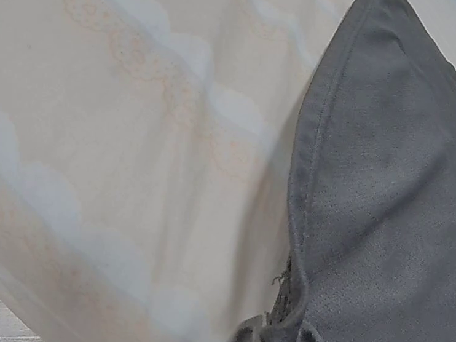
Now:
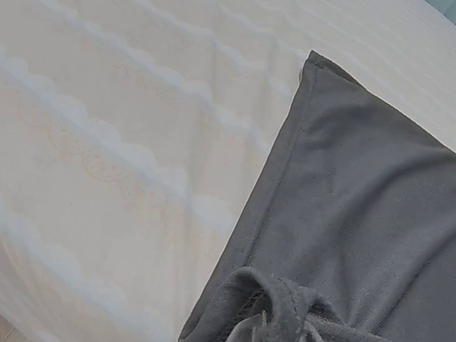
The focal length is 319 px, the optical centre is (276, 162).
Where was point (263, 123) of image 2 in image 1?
[307, 30]
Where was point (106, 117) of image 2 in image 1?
out of view
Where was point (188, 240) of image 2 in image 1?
[197, 138]
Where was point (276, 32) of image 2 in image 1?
out of view
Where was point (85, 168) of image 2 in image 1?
[65, 5]
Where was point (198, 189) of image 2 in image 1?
[222, 75]
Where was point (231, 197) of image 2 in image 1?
[263, 99]
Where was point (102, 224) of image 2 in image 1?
[69, 85]
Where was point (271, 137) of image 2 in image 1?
[315, 48]
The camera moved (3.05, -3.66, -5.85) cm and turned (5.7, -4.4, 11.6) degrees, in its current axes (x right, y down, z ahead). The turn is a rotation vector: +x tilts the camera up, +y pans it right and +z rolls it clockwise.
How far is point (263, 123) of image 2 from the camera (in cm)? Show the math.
Match in image 1: (307, 30)
Lens distortion: too large to triangulate
Estimated depth: about 26.0 cm
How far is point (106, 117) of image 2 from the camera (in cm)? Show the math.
Match in image 1: out of view, so can't triangulate
Estimated depth: about 19.4 cm
